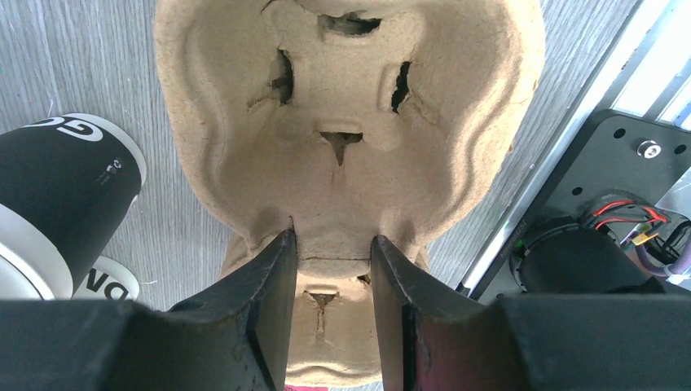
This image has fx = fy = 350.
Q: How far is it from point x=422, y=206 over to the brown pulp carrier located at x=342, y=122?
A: Somewhere around 51 mm.
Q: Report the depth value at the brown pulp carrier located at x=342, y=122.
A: About 154 mm.
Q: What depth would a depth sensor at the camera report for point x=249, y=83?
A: 121 mm from the camera.
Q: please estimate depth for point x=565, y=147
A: 214 mm, roughly.
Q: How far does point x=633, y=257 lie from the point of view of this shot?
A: Around 265 mm.
